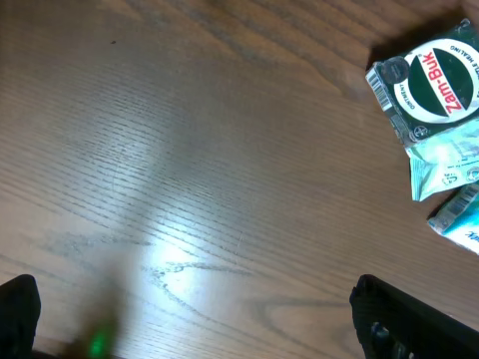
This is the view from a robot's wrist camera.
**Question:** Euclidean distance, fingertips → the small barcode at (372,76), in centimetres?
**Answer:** 21.7

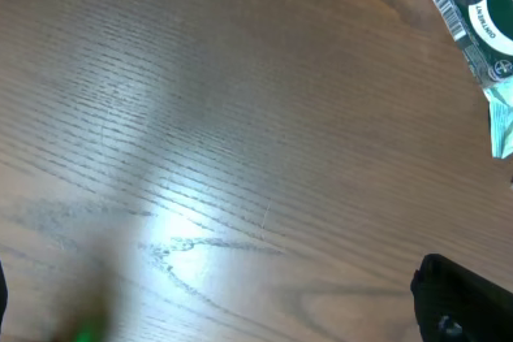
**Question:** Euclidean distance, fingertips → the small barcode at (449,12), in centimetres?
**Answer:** 21.5

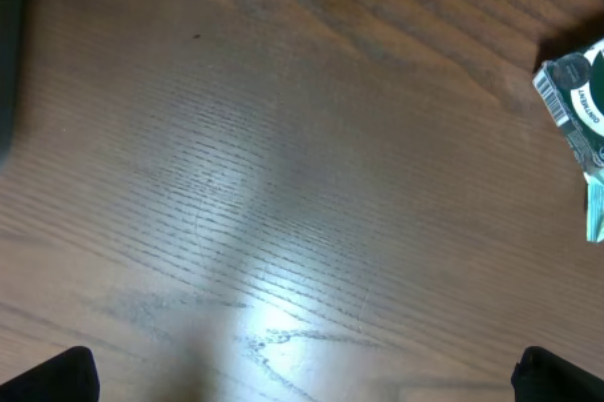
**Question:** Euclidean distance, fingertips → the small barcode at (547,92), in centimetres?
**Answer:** 21.5

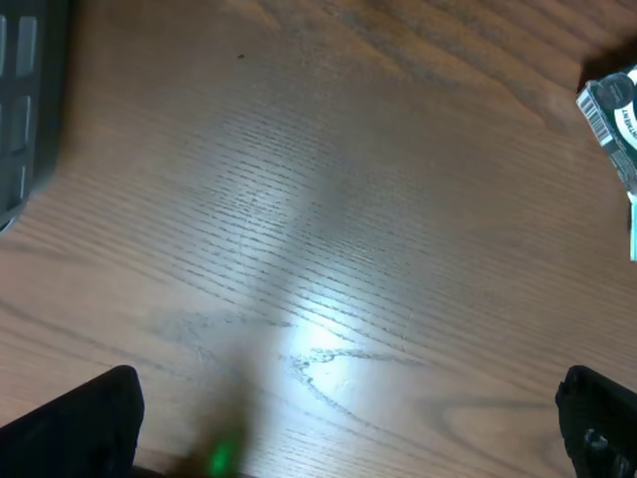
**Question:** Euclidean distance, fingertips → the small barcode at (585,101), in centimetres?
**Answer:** 21.9

